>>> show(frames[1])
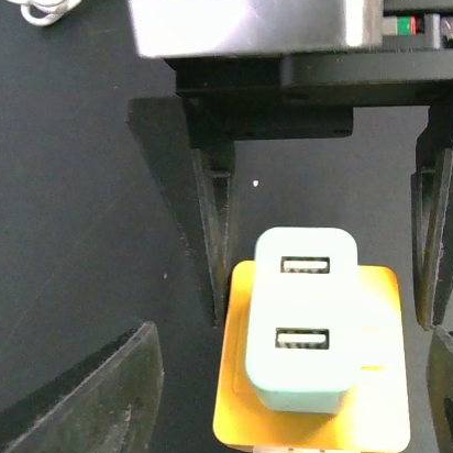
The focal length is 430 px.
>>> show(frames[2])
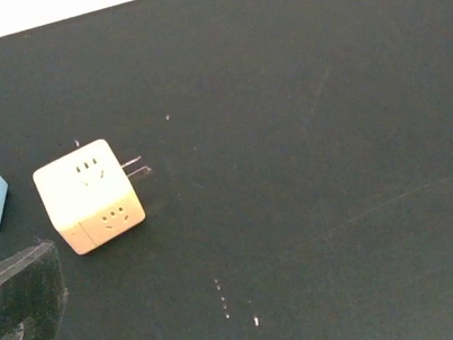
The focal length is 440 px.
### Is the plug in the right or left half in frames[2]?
left

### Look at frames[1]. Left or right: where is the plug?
right

